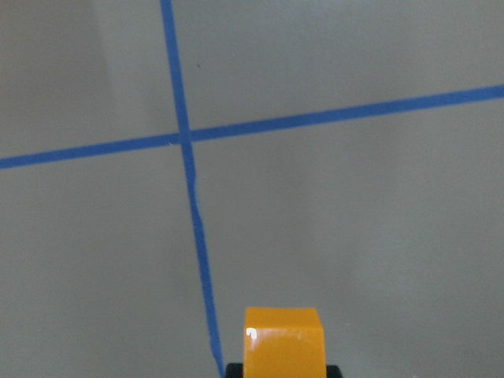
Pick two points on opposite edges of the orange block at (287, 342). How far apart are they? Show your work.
Actual size ~ 2.9 cm
Opposite edges: (244, 342), (324, 342)
Size in the image = 324 - 244 = 80 px
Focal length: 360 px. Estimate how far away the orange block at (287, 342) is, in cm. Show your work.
Distance = focal length * actual size / size in the image = 360 * 2.9 / 80 = 13.1 cm
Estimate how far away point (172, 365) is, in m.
0.339
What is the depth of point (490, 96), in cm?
28.2
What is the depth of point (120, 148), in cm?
32.6
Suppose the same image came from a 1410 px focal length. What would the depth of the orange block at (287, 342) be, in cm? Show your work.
Distance = focal length * actual size / size in the image = 1410 * 2.9 / 80 = 51.1 cm
